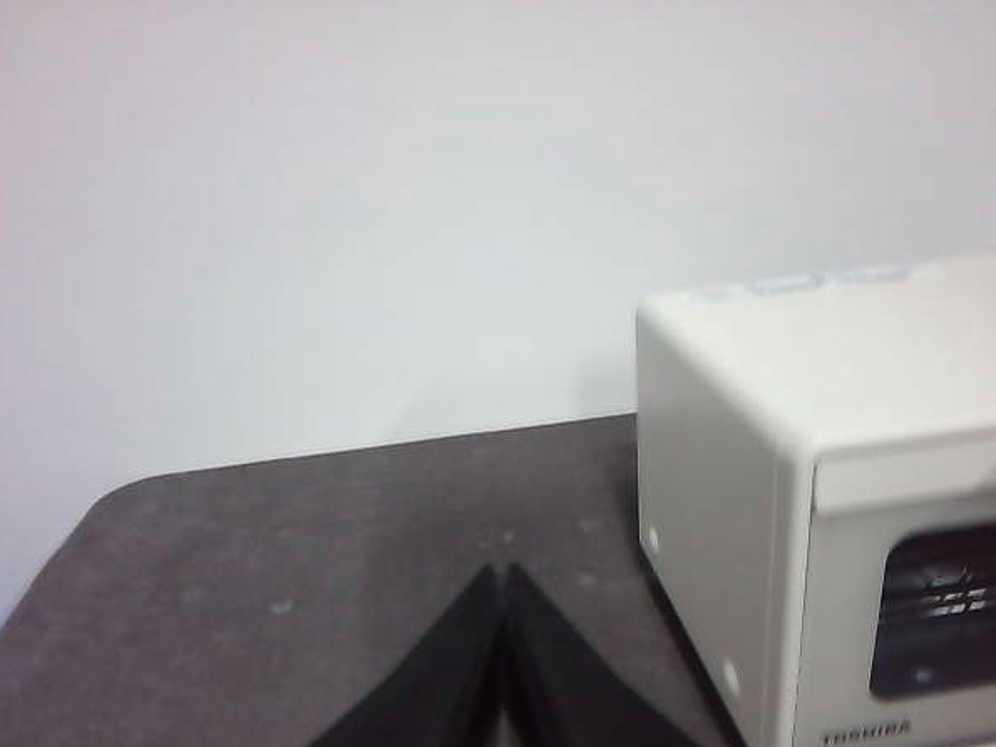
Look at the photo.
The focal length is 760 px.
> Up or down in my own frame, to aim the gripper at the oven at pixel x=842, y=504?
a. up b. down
b.
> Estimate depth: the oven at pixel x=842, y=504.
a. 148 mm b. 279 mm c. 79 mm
b.
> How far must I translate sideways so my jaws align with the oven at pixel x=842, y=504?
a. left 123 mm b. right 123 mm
b.
